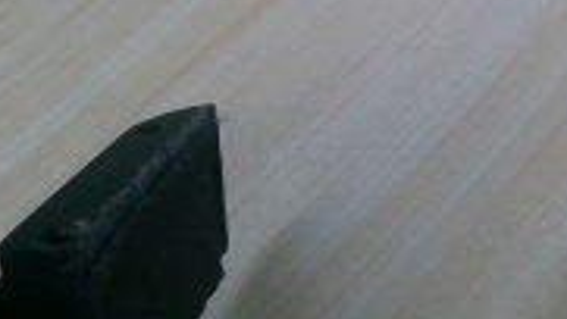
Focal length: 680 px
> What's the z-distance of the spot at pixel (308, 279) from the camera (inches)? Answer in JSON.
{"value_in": 4.6}
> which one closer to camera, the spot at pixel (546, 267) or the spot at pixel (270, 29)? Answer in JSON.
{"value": "spot at pixel (546, 267)"}
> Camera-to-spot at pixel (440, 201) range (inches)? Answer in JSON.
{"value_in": 4.7}
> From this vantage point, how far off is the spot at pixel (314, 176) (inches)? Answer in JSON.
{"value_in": 4.9}
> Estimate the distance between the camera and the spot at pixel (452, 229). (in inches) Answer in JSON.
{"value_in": 4.6}
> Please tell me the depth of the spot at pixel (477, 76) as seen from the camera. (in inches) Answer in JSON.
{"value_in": 5.0}
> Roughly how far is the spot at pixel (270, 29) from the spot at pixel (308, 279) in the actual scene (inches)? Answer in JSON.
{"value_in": 2.0}
